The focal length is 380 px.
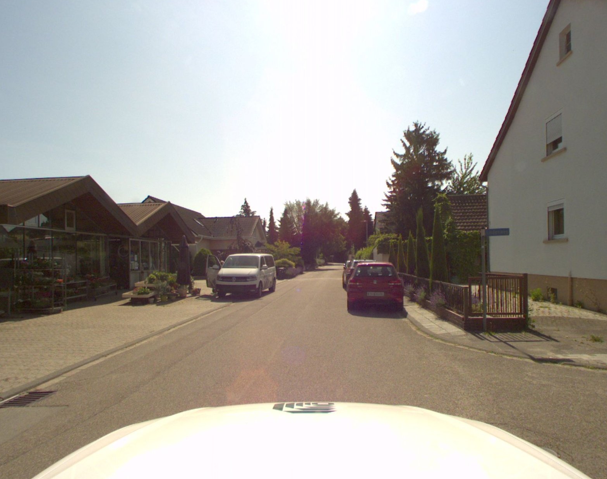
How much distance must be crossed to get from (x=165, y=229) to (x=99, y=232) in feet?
17.7

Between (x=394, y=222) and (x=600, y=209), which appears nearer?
(x=600, y=209)

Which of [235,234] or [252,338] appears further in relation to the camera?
[235,234]

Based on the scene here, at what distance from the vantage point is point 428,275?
512 inches

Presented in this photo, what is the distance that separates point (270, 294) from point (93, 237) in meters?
8.37

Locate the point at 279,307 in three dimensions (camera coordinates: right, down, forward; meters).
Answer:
(-0.82, 2.26, 12.44)

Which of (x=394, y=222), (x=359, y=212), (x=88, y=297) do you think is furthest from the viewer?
(x=359, y=212)

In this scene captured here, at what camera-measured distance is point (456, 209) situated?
23.9 meters

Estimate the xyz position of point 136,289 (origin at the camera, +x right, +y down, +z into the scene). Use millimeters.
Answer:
(-7139, 2126, 15732)

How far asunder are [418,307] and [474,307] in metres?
3.10

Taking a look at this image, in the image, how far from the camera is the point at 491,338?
7193 millimetres

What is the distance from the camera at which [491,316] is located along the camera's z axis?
920 centimetres

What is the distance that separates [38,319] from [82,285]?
5135 mm

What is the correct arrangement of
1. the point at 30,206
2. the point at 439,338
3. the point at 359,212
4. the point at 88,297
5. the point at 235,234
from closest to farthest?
the point at 439,338, the point at 30,206, the point at 88,297, the point at 235,234, the point at 359,212

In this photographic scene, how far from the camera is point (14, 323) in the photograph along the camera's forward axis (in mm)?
9780

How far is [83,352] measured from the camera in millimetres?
6849

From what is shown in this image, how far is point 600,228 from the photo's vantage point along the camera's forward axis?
988 centimetres

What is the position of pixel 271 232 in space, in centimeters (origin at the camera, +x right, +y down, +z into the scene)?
(-483, -100, 5522)

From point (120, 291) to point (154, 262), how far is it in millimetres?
4044

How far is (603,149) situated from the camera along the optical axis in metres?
9.86

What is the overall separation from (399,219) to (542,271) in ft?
120

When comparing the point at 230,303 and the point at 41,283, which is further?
the point at 230,303

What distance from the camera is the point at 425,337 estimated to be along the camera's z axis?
25.0 feet
